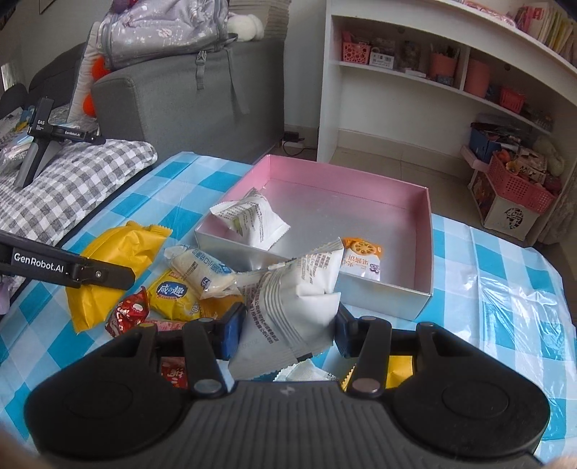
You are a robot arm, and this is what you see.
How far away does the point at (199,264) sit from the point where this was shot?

0.258m.

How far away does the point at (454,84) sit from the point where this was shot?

0.735m.

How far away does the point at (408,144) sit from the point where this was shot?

1.109m.

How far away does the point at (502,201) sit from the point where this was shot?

0.747m.

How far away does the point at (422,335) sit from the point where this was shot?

0.079m.

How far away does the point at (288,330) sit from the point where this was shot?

0.115m.

